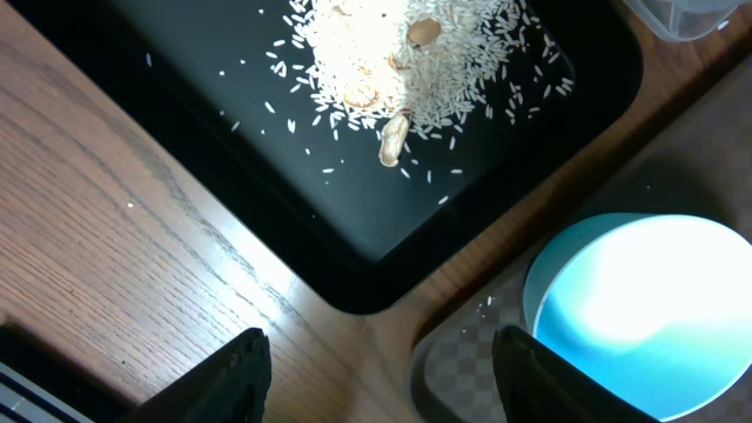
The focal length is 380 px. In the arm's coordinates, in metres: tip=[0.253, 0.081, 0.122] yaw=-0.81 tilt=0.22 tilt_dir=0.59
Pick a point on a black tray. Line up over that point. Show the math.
Black tray: at (361, 233)
Where the gripper would land: (369, 215)
Gap right in the image ≈ -0.005 m
Gap up in the image ≈ -0.010 m
Image right, in the arm's axes = (cos(yaw), sin(yaw)) = (cos(-0.81), sin(-0.81)) = (0.689, -0.724)
Image up, in the arm's axes = (-sin(yaw), cos(yaw)) = (0.724, 0.689)
Move = gap right × image right + gap up × image up = -0.005 × (0.689, -0.724) + (-0.010) × (0.724, 0.689) = (-0.011, -0.003) m
Target = tip + move = (0.253, 0.081) + (-0.011, -0.003) = (0.242, 0.078) m
Length of the move = √((-0.011)² + (-0.003)²) = 0.011 m
Already lined up (within 0.02 m)? 0.011 < 0.02, so yes
